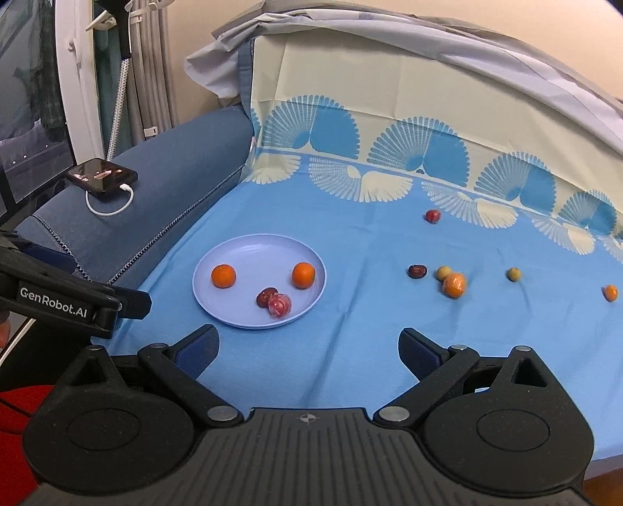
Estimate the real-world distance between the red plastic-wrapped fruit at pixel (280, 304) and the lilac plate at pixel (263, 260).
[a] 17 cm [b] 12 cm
[b] 12 cm
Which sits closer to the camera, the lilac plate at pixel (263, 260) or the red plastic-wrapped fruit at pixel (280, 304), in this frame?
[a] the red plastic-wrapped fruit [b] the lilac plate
[a] the red plastic-wrapped fruit
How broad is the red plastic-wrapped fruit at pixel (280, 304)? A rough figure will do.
3 cm.
